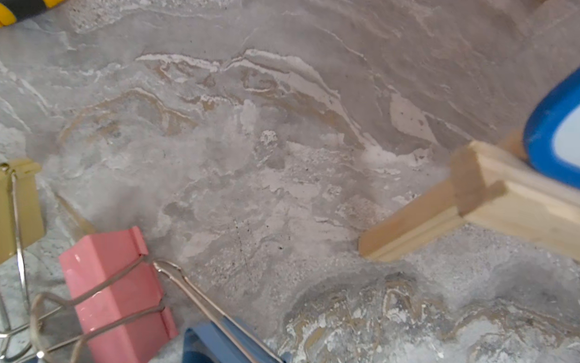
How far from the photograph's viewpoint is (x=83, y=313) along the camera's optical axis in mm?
107

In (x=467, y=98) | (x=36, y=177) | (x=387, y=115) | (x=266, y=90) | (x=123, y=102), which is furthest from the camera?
(x=467, y=98)

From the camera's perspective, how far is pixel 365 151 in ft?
0.619

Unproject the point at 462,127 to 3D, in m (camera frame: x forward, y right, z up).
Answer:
(0.214, 0.105, 0.030)

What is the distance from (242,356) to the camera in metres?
0.098

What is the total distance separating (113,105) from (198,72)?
0.047 metres

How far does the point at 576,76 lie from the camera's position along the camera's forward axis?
93mm

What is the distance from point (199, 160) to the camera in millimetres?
157

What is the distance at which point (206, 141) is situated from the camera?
6.33 inches

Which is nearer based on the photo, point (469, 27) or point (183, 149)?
point (183, 149)

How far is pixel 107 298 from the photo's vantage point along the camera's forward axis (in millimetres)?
107

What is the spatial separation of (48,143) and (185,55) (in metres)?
0.080

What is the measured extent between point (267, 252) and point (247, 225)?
17 mm

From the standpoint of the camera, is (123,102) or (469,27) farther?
(469,27)

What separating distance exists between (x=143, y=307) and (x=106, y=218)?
0.045m

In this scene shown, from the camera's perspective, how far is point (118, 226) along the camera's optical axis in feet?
0.453

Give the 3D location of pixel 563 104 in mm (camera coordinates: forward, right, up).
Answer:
(96, 72, 18)

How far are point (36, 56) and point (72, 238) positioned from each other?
0.284 ft

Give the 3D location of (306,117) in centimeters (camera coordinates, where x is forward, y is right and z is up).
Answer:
(18.2, 0.7, 3.3)

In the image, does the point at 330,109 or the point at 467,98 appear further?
the point at 467,98

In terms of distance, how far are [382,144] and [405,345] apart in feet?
0.345

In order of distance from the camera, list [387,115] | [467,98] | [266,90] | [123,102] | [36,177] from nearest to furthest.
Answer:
[36,177] < [123,102] < [266,90] < [387,115] < [467,98]

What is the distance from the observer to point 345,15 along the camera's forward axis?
0.675 ft
